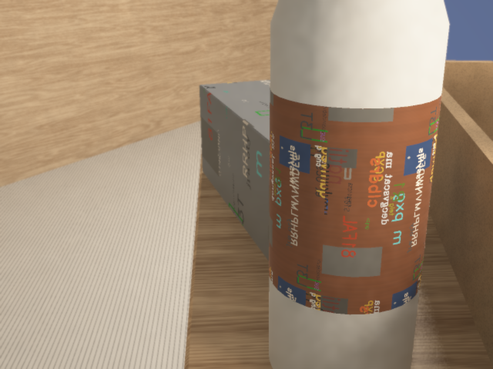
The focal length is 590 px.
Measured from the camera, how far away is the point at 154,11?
3.305 meters

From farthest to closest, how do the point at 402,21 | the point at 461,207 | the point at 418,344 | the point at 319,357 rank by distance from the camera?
the point at 461,207, the point at 418,344, the point at 319,357, the point at 402,21

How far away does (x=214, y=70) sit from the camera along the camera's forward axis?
384.7cm

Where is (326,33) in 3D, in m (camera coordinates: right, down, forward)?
(0.024, -0.046, 0.177)

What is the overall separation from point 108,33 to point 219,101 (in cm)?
286.7

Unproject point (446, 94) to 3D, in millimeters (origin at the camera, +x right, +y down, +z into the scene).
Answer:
(131, -59, 383)

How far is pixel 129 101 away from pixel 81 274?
1529 mm

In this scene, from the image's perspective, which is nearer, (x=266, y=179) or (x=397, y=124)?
(x=397, y=124)

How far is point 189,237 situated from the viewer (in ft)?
7.284

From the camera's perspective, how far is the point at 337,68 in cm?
17.9

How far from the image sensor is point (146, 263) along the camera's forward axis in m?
2.037

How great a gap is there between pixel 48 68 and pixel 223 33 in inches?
54.01

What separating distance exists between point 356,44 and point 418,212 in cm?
6.5

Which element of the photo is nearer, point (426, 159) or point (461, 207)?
point (426, 159)

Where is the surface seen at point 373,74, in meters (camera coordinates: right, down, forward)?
(0.039, -0.033, 0.178)

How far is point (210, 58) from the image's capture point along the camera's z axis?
3.789 metres

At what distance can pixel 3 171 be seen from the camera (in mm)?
2736

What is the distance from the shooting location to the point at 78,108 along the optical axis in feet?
9.891

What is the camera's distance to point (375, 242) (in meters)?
0.199

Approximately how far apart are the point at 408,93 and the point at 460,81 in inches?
13.96

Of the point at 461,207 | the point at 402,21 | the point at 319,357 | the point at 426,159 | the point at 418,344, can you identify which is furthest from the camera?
the point at 461,207

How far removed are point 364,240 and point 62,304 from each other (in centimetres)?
174.4
